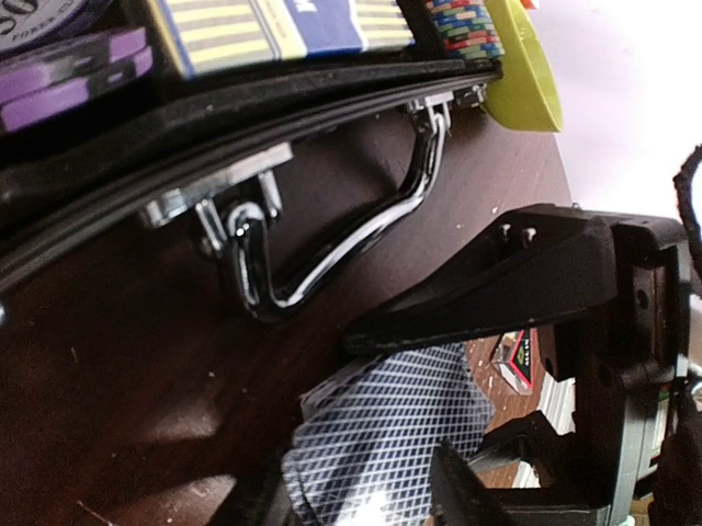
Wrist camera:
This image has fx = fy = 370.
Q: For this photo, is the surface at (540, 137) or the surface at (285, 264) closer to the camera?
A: The surface at (285, 264)
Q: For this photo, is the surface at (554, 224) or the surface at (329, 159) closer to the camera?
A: The surface at (554, 224)
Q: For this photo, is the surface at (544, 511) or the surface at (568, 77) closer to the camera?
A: The surface at (544, 511)
